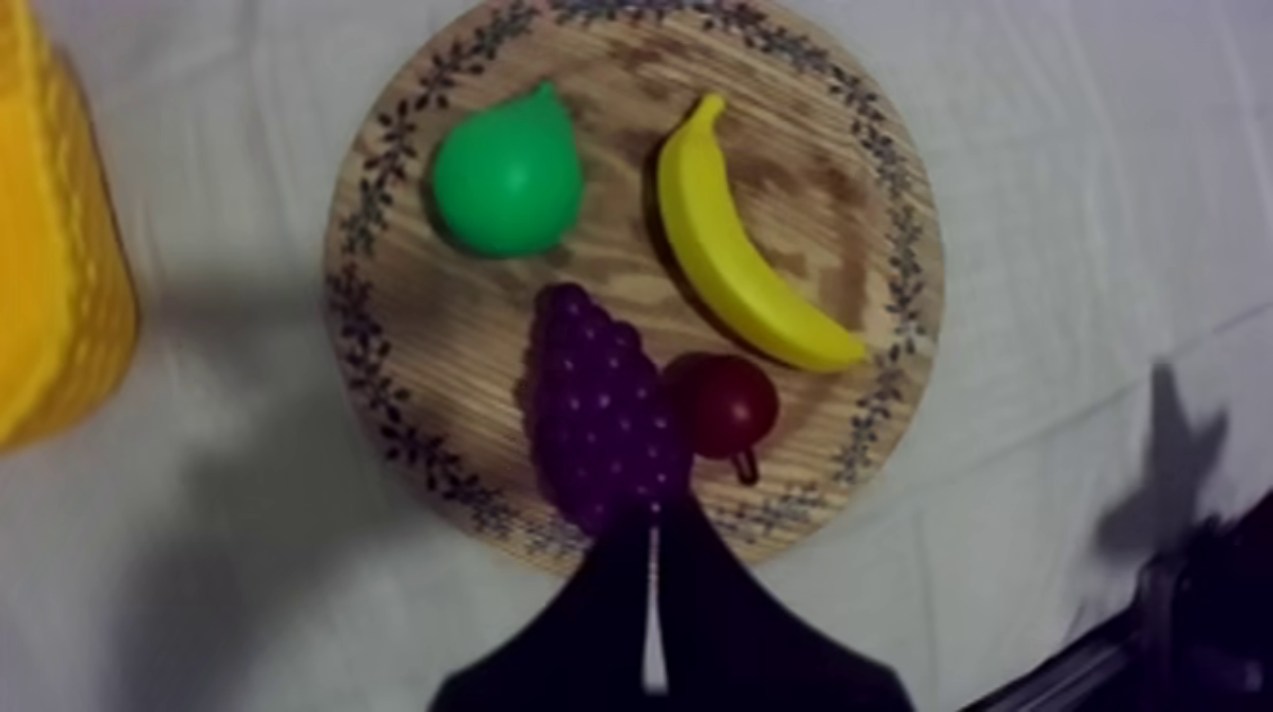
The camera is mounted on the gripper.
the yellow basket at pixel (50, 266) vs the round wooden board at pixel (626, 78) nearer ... yellow basket
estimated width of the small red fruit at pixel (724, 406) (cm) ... 4
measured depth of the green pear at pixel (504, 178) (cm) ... 30
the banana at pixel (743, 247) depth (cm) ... 34
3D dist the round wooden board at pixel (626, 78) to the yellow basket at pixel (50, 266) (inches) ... 11
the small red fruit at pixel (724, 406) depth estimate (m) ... 0.33
